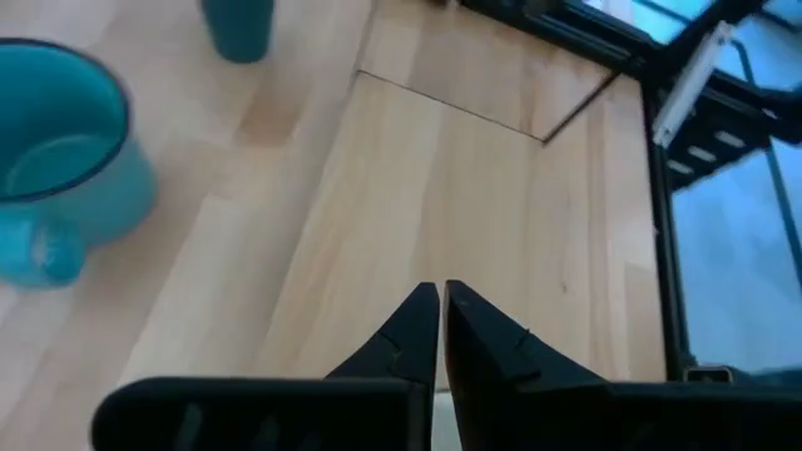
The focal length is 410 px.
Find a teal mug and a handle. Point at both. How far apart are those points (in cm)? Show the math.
Teal mug: pixel (65, 207), depth ≈ 23.6 cm
Handle: pixel (40, 242), depth ≈ 23.4 cm
Gap across the image ≈ 2.4 cm
Depth gap = 23.6 - 23.4 = 0.2 cm
Straight-line distance = √(gap across the image² + depth gap²) = √(2.4² + 0.2²) = 2.4 cm
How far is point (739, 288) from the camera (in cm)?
147.6
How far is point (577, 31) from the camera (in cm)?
56.3
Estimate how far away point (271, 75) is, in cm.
40.7
